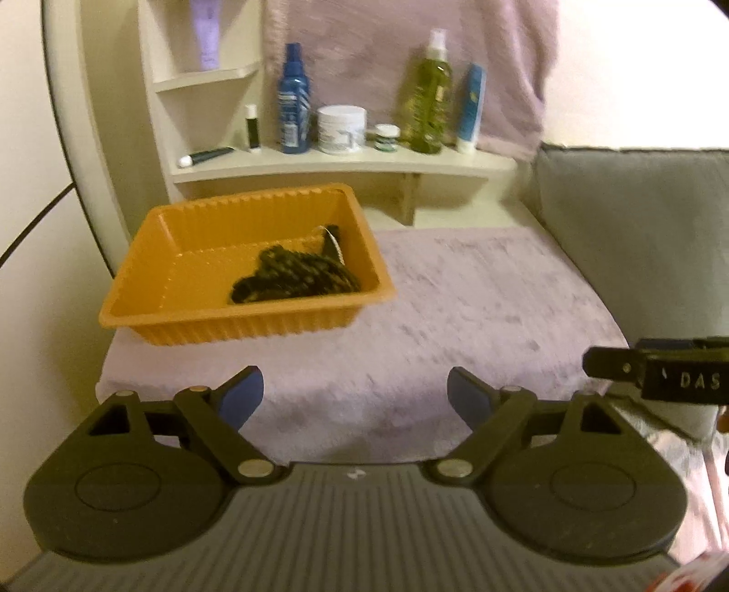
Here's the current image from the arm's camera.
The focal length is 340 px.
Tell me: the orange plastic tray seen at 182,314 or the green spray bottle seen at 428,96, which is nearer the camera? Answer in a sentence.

The orange plastic tray is the nearer one.

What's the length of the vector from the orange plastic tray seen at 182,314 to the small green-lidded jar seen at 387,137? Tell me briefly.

About 342 millimeters apart.

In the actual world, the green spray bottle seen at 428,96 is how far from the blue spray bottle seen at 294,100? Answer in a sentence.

The distance is about 175 millimeters.

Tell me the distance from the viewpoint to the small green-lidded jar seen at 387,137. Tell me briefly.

Depth: 429 millimeters.

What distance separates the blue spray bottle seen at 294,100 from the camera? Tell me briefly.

Depth: 380 millimeters.

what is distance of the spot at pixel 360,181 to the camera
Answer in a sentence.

I'd say 524 millimeters.

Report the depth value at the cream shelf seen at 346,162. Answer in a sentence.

The depth is 413 millimeters.

